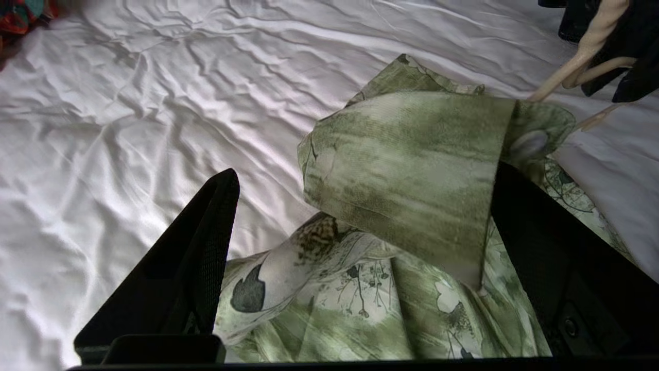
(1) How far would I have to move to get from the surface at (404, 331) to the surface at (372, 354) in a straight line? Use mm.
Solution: 40
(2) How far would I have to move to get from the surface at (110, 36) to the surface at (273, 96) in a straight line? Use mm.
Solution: 327
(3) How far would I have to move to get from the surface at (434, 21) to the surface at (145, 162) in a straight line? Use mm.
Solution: 515
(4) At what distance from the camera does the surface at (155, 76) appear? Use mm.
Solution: 528
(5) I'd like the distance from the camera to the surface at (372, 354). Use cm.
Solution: 33.5
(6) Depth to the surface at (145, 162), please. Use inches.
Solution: 17.8
